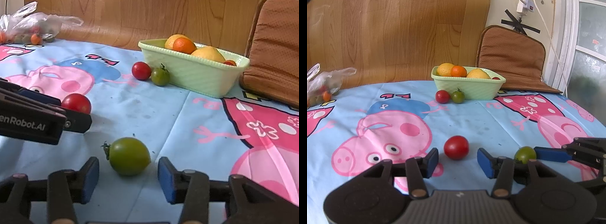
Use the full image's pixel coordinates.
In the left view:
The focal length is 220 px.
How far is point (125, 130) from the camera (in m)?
0.21
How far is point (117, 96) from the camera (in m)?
0.28
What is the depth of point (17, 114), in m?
0.11
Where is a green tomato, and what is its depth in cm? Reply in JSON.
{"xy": [130, 156], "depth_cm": 13.9}
